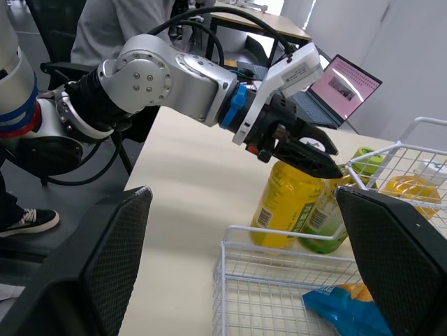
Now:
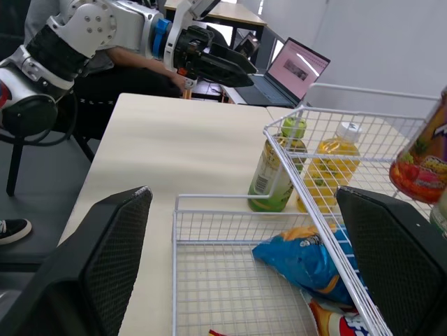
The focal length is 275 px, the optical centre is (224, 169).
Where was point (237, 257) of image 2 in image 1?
[286, 303]
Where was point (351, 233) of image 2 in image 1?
on the gripper
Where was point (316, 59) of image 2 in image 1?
[366, 79]
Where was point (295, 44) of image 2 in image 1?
[343, 62]
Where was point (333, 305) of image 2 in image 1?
out of view
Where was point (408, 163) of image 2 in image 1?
out of view
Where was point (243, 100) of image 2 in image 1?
hidden
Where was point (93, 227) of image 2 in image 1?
on the gripper
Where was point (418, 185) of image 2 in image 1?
out of view
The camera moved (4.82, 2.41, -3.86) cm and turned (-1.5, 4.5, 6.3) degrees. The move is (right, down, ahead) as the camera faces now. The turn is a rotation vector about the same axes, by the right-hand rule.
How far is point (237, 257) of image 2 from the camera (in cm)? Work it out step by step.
Match in image 1: (286, 303)
Lens distortion: small
With the camera's turn undone = (286, 303) rotated by (1.5, -4.5, -6.3) degrees = (277, 286)
Shift in x = 277 − 237 = 40 px
Pixels from centre = 277 − 224 = 53 px
Depth = (focal length × move right − pixels from centre × move ahead) / shift = (275 × 4.82 − 53 × (-3.86)) / 40 = (1325.5 − (-204.58)) / 40 = 1530.08 / 40 = 38.3 cm
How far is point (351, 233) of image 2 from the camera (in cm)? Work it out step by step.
Match in image 1: it moves with the camera, so can't triangulate
Depth ≈ 9.4 cm
